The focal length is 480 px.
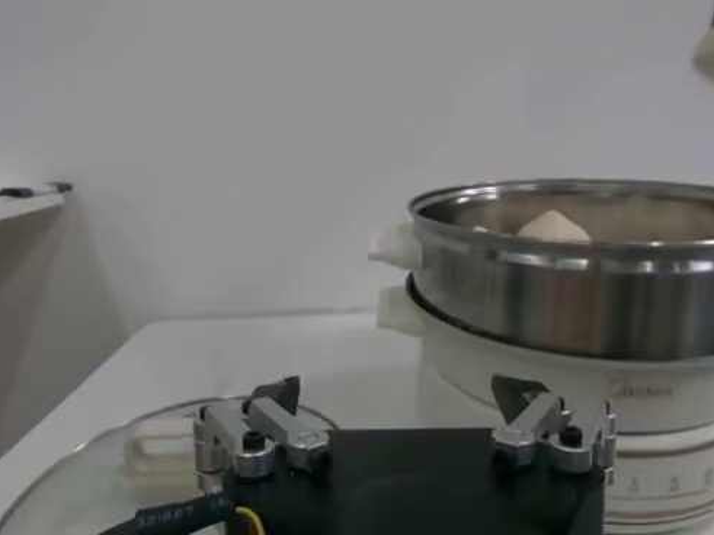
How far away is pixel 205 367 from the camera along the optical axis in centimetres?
61.2

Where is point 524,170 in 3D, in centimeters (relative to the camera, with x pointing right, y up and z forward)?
(24.3, 14.0, 68.7)

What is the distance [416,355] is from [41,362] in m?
0.629

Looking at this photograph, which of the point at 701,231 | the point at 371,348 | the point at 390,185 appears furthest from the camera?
the point at 390,185

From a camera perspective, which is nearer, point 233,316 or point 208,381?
point 208,381

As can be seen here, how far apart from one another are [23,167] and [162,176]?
202 mm

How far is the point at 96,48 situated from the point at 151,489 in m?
0.581

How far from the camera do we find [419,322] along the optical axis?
39.2 cm

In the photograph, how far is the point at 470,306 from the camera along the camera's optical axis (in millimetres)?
332

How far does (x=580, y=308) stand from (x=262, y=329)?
1.703 feet

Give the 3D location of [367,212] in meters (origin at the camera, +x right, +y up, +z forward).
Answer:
(0.016, 0.081, 0.714)

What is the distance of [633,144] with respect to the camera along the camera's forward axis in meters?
0.668

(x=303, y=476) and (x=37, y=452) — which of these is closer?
(x=303, y=476)

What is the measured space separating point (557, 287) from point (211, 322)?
1.925 ft

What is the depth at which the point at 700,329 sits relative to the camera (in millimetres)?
271

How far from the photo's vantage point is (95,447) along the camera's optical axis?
46.6 centimetres

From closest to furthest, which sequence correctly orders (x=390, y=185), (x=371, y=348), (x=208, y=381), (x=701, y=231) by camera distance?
(x=701, y=231), (x=208, y=381), (x=371, y=348), (x=390, y=185)

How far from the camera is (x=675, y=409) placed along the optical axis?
0.958 ft

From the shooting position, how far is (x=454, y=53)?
0.648m

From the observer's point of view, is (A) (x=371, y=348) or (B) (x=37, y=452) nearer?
(B) (x=37, y=452)

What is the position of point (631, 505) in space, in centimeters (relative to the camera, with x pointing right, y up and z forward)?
(18.5, -16.0, 31.1)

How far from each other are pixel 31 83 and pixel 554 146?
29.20 inches

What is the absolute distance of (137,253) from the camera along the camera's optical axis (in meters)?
0.742
